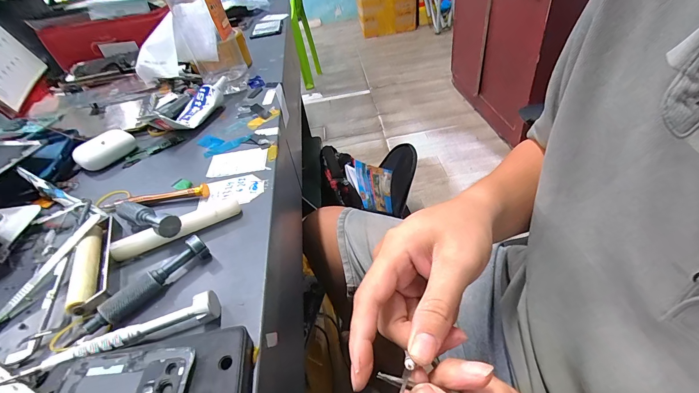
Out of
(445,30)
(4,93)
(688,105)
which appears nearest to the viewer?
(688,105)

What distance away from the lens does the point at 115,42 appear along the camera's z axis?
56.1 centimetres

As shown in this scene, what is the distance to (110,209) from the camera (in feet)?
0.986

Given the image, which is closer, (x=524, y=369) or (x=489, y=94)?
(x=524, y=369)

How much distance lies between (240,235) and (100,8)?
0.518 m

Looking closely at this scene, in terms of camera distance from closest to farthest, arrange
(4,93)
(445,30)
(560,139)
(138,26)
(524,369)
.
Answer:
(560,139)
(524,369)
(4,93)
(138,26)
(445,30)

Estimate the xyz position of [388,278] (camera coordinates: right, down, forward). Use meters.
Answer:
(0.027, 0.056, 0.219)

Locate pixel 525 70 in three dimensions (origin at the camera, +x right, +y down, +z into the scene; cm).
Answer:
(66.6, -47.5, 120.8)

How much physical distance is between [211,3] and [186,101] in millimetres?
123

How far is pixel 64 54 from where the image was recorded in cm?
57.7

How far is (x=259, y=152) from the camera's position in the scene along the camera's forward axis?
340 millimetres

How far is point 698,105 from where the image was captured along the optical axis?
157mm

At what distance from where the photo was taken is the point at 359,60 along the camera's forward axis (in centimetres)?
239.3

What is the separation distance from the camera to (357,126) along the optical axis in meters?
1.722

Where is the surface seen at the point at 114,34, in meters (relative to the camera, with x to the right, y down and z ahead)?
(-0.401, -0.277, 0.545)

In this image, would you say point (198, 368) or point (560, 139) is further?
point (560, 139)

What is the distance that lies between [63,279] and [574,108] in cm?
42.3

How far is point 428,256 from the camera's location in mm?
228

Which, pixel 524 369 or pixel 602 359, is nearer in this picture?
pixel 602 359

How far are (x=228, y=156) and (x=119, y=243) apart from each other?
133mm

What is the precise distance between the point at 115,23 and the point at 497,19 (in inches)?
49.72

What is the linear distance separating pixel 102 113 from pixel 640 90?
0.565 m

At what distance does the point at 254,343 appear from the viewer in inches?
7.56
